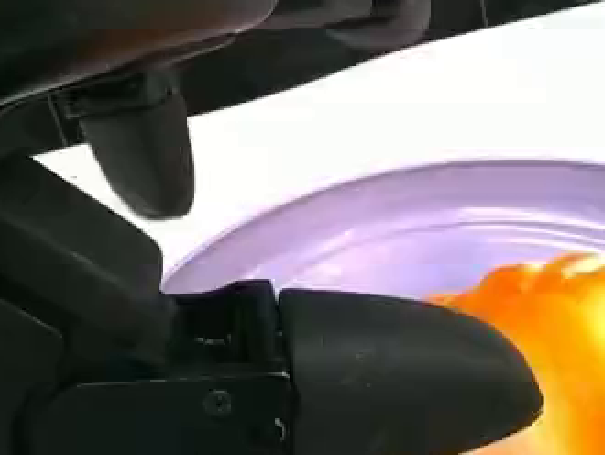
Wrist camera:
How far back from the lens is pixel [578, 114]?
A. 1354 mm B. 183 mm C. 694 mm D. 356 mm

D

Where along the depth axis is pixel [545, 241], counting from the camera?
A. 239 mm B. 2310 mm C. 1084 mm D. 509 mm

A

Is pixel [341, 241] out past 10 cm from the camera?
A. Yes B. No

A

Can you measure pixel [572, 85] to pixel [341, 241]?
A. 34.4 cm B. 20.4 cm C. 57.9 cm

B

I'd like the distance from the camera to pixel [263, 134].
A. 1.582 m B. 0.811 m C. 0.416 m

C

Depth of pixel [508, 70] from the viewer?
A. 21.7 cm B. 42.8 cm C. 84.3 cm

B

